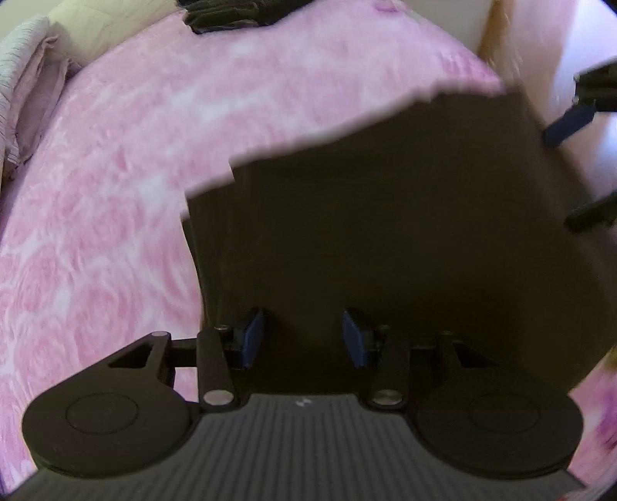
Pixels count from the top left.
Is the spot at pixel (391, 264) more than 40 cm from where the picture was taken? No
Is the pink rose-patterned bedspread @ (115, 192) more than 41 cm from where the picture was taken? No
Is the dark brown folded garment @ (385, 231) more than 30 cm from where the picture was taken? No
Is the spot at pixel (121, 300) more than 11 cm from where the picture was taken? Yes
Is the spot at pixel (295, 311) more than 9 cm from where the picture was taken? Yes
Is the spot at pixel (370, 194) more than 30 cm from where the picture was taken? No
